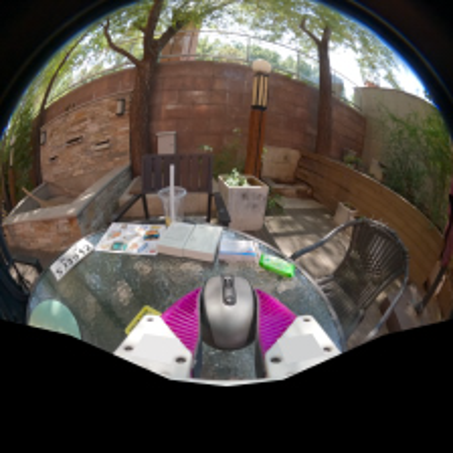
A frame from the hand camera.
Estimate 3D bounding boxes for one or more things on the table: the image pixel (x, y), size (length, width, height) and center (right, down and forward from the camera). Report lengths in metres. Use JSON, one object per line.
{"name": "green plastic packet", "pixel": [278, 265], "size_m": [0.094, 0.043, 0.016], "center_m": [0.126, 0.098, 0.420]}

